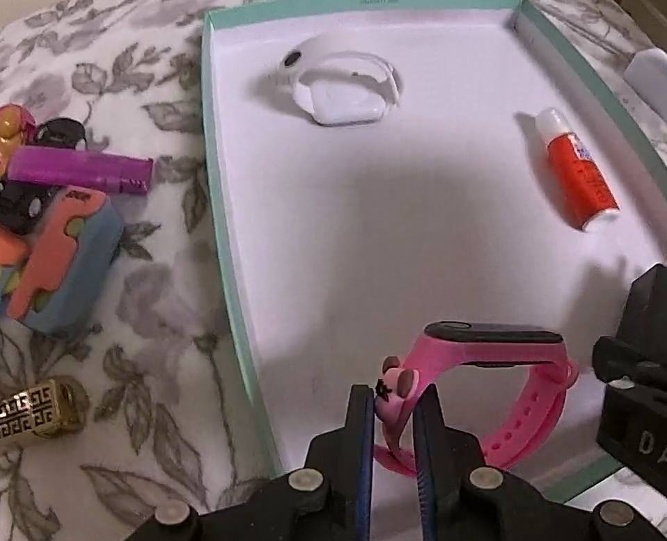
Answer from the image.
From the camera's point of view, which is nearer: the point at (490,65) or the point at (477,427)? The point at (477,427).
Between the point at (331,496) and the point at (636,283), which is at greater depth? The point at (636,283).
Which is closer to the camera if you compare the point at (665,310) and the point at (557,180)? The point at (665,310).
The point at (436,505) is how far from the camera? ~7.0 centimeters.
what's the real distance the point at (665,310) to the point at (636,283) ~2.5 centimeters.
